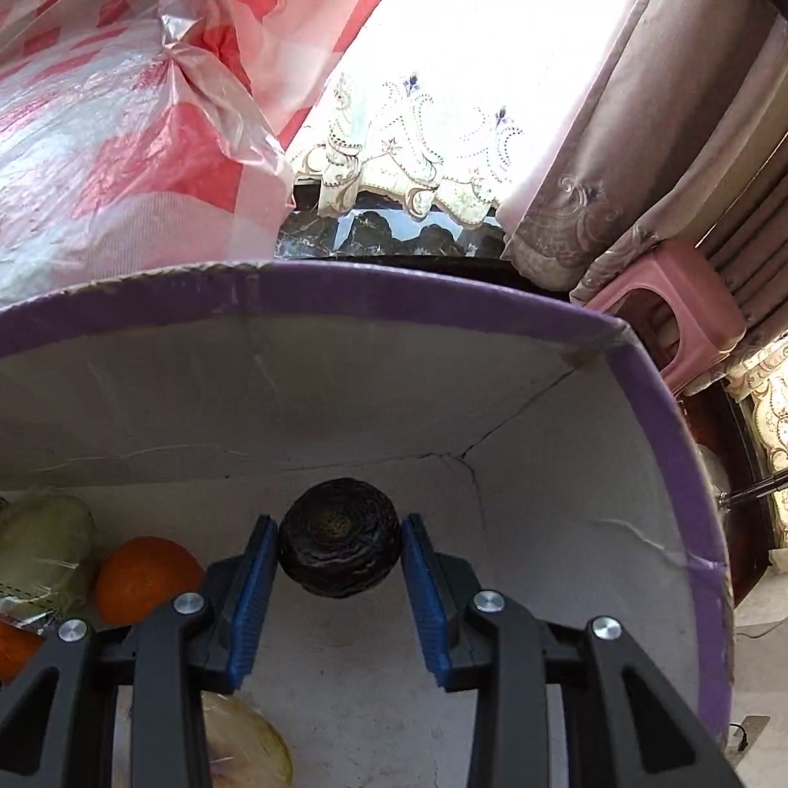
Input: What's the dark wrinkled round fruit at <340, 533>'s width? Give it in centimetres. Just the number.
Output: 4
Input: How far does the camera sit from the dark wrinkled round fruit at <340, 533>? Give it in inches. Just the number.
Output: 4
